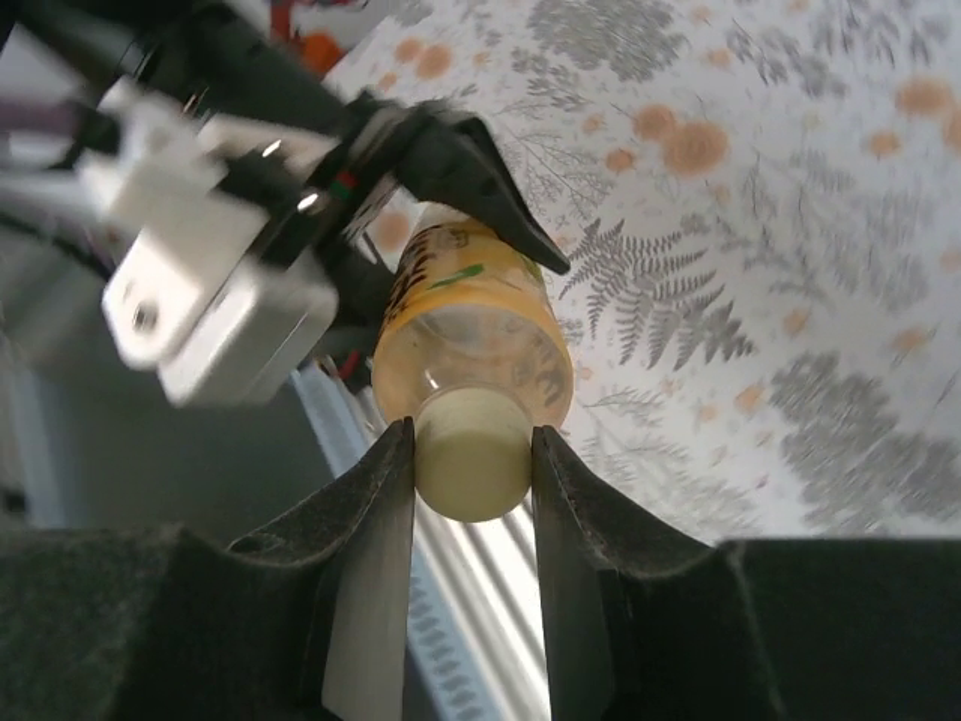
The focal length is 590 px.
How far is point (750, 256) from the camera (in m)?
0.406
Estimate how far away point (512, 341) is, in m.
0.178
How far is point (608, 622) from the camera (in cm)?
5.4
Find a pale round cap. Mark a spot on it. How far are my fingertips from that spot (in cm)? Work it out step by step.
Where the fingertips would meet: at (476, 434), depth: about 14.9 cm
Pale round cap: at (473, 451), depth: about 14.3 cm
Forward = object depth - fingertip depth = 14.3 - 14.9 = -0.6 cm
Right of the fingertips: about -0.1 cm
Down from the fingertips: about 0.3 cm
Total distance = sqrt(forward^2 + right^2 + down^2) = sqrt((-0.6)^2 + (-0.1)^2 + 0.3^2) = 0.7 cm
